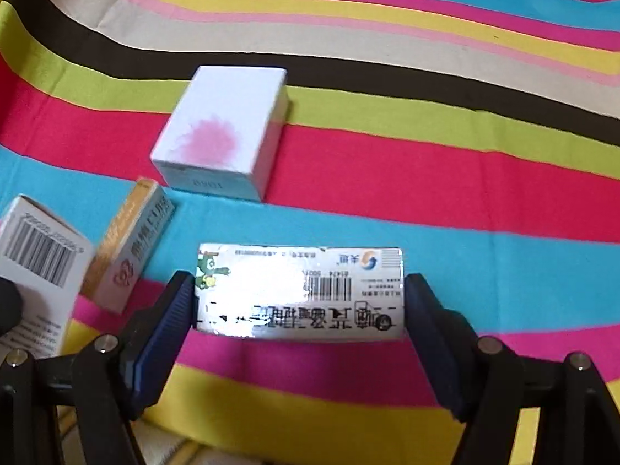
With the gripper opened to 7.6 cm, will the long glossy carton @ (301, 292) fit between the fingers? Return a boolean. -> True
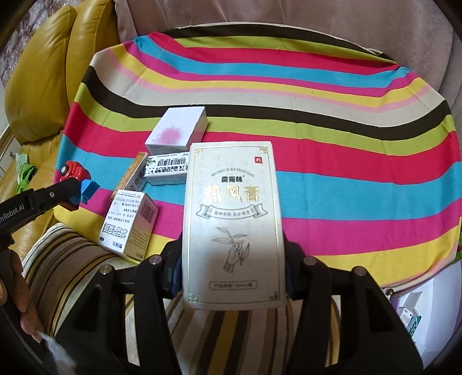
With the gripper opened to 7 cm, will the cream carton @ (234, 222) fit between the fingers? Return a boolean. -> True
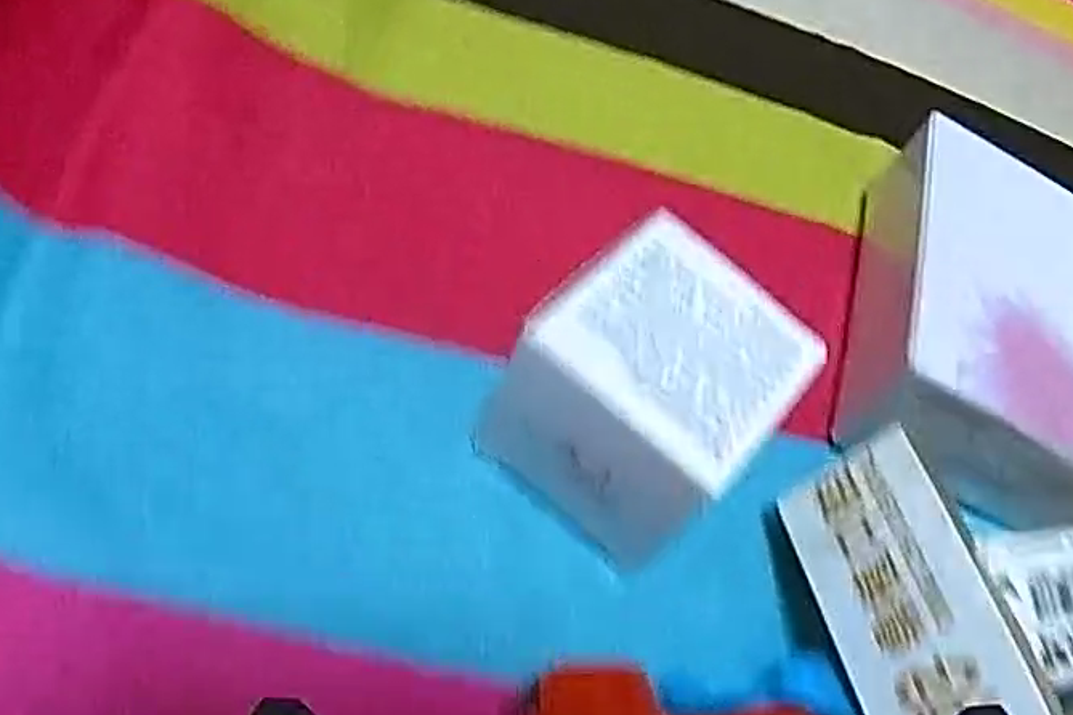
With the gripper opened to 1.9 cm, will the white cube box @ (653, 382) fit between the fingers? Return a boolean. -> False
